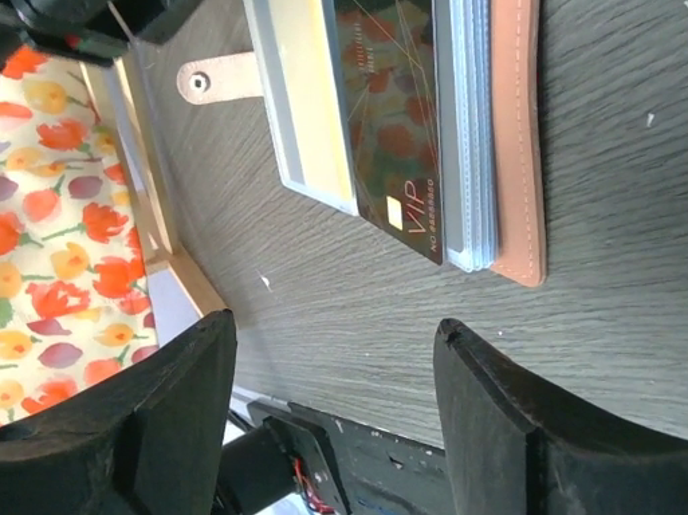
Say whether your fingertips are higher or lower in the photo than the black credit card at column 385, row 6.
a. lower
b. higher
a
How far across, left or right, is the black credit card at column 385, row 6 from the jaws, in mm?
15 mm to the right
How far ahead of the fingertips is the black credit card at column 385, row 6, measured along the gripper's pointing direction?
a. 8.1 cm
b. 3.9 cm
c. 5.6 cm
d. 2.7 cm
a
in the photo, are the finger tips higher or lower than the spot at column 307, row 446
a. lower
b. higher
b
